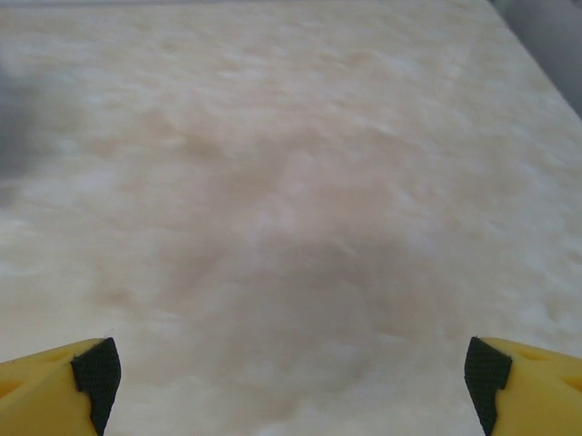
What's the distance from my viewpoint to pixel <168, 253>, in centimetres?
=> 23.6 cm
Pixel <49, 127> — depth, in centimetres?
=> 29.2 cm
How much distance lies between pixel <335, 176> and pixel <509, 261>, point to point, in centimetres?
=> 13.5 cm
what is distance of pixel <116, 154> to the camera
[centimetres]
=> 27.9 cm
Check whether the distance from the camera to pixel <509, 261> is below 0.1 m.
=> no
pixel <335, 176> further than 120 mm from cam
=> yes
